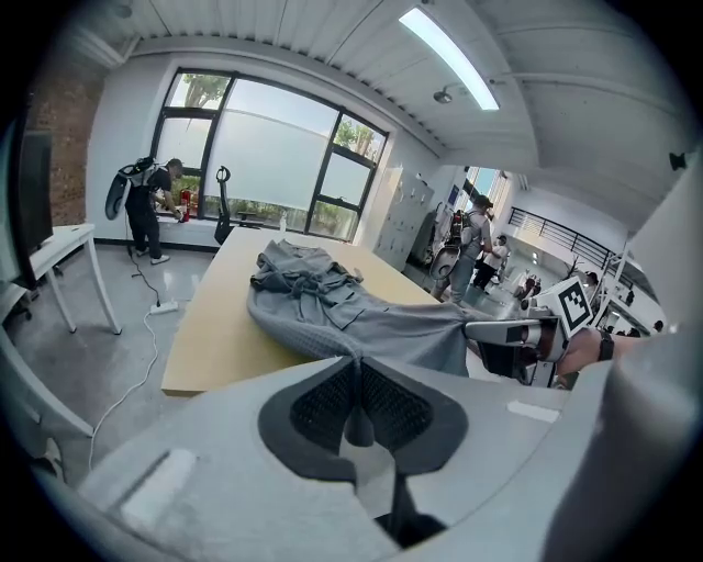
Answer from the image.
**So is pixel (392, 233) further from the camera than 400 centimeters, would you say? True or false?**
false

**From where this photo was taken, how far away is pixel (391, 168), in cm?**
The depth is 226.6 centimeters.

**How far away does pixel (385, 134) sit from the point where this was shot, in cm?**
Close to 233.7 centimeters.

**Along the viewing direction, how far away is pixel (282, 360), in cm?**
About 28.3 centimeters.

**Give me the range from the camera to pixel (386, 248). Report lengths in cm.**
264.1 centimeters.

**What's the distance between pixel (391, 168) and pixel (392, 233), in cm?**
102.8 centimeters

